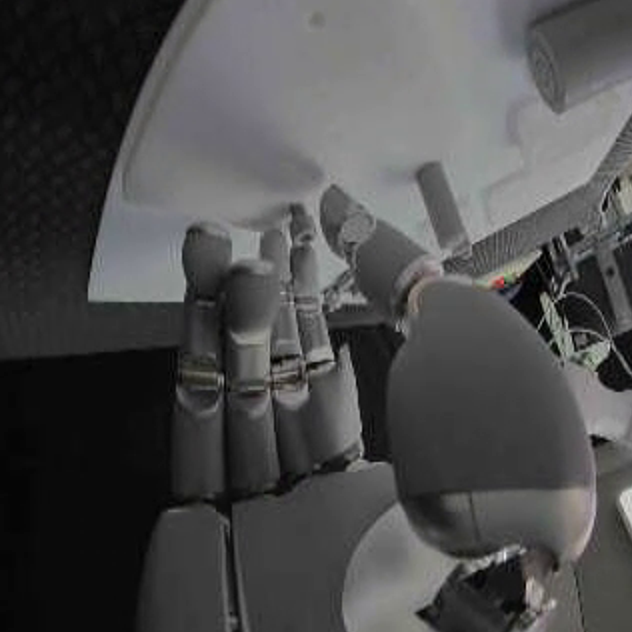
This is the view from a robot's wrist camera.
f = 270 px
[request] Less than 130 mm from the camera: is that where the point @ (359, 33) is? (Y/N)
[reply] Y
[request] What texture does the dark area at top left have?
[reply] It has a fine, woven-looking or bumpy texture.
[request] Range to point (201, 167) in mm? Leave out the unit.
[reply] 91
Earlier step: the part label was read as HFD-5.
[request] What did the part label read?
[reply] The part label read HFD-5.
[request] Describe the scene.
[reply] A grey robotic hand with jointed fingers and a large thumb reaches toward a smooth, pale panel-like object with cylindrical pegs. The area on the left is dark, while cables and assorted equipment are visible on the right.
